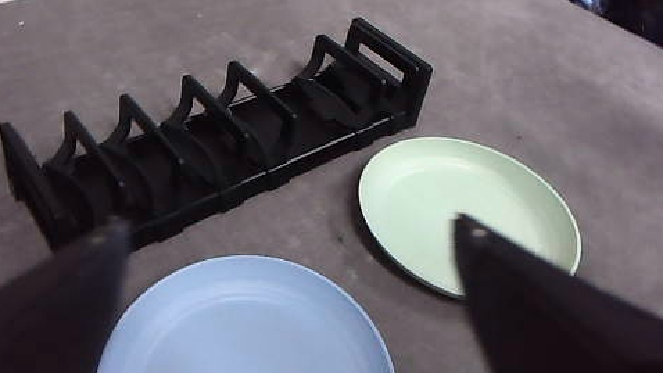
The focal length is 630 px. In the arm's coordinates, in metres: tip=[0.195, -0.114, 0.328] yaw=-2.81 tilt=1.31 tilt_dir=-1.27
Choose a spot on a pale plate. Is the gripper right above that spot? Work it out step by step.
Pale plate: at (247, 348)
Spot straight below the gripper: below the image
Error right in the image ≈ 0.002 m
Error up in the image ≈ 0.178 m
Image right, in the arm's axes = (cos(yaw), sin(yaw)) = (cos(-2.81), sin(-2.81)) = (-0.946, -0.326)
Image up, in the arm's axes = (-sin(yaw), cos(yaw)) = (0.326, -0.946)
Move = error right * image right + error up * image up = 0.002 * (-0.946, -0.326) + 0.178 * (0.326, -0.946) = (0.056, -0.169) m
Target = tip + move = (0.195, -0.114) + (0.056, -0.169) = (0.251, -0.283) m
Distance to move = sqrt(0.056^2 + (-0.169)^2) = 0.178 m
Lined up (within 0.02 m)? 0.178 >= 0.02, so no
